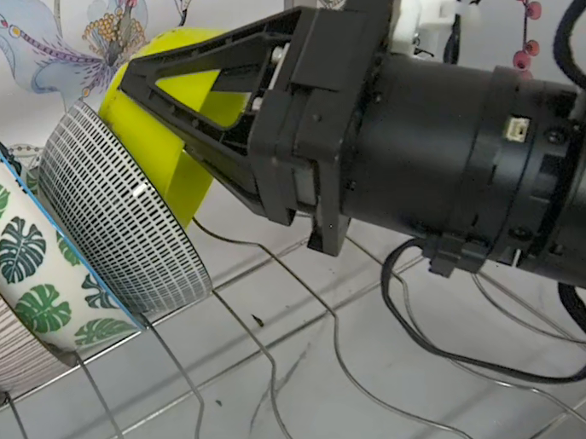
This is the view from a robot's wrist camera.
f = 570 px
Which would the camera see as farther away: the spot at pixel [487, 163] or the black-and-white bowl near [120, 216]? The black-and-white bowl near [120, 216].
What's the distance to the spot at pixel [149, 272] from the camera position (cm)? About 24.7 centimetres.
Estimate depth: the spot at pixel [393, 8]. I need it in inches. About 7.8 inches.
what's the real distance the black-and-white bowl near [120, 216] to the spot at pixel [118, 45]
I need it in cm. About 27.2 centimetres.
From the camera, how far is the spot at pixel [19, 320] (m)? About 0.207 metres.
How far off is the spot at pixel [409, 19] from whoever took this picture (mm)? About 220 millimetres.
